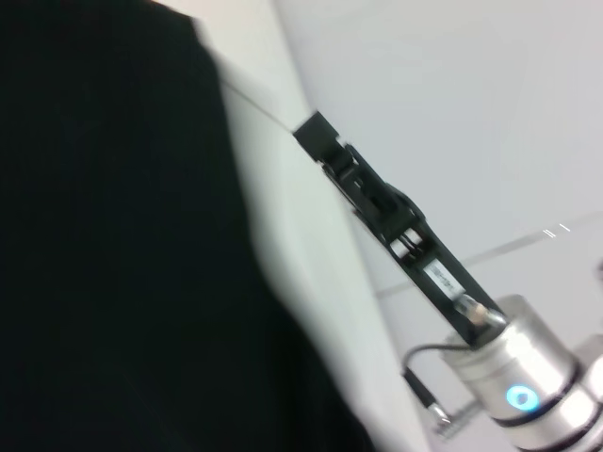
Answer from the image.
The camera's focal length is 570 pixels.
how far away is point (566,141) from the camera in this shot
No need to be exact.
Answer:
The depth is 64 cm.
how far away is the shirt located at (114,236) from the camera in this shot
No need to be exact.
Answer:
The depth is 26 cm.
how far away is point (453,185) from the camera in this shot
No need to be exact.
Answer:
The depth is 68 cm.
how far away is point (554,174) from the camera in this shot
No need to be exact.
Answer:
The depth is 64 cm.
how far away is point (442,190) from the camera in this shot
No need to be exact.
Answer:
The depth is 68 cm.
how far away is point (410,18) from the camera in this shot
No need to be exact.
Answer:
The depth is 71 cm.
